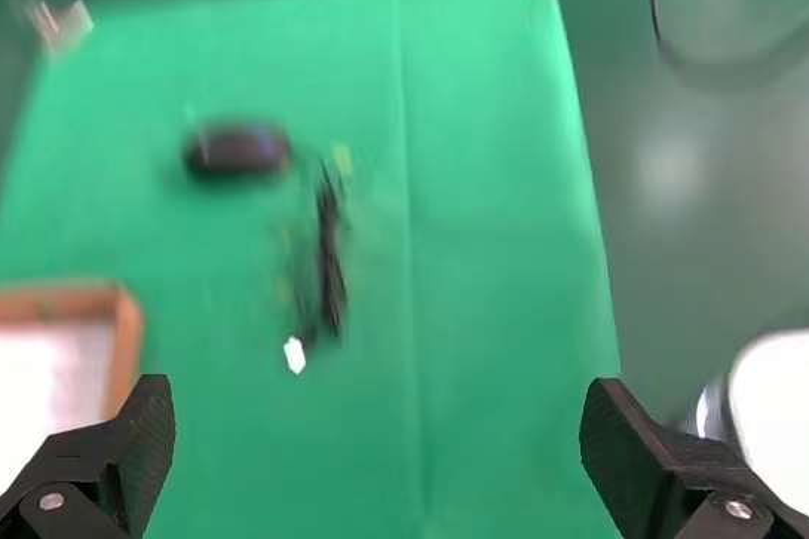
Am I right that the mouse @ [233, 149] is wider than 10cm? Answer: No
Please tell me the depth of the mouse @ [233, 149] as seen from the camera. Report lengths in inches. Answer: 22.5
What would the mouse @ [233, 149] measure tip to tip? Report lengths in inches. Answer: 3.7
